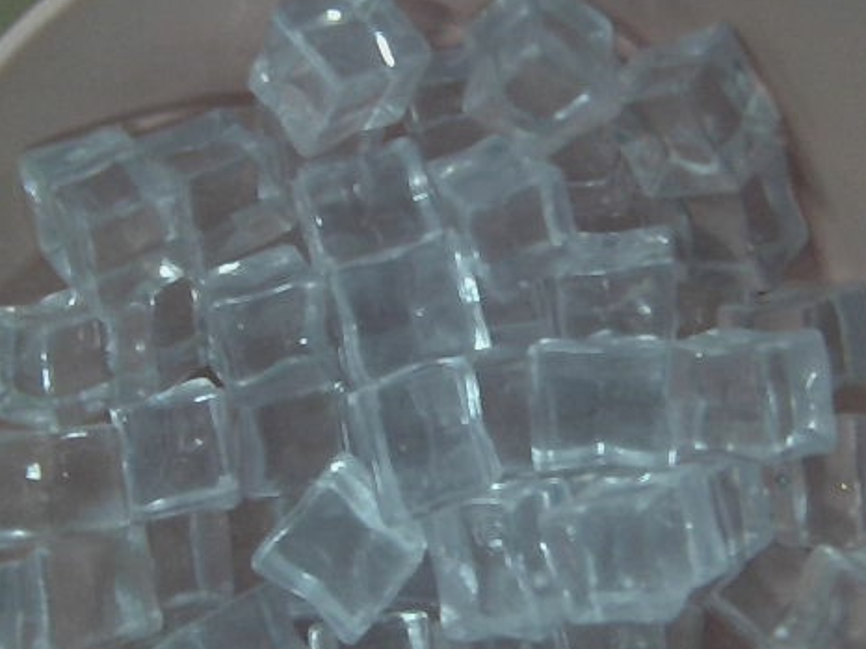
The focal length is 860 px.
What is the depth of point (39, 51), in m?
0.133
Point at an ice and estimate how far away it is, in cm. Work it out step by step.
Pixel: (341, 66)
Endpoints: (274, 111), (402, 15)
Apparent span = √((402 − 274)² + (111 − 15)²) = 160 px
Actual span ≈ 2.9 cm
Depth = focal length × actual span / apparent span = 860 × 2.9 / 160 = 15.6 cm
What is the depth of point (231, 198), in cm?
15.8
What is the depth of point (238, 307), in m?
0.162
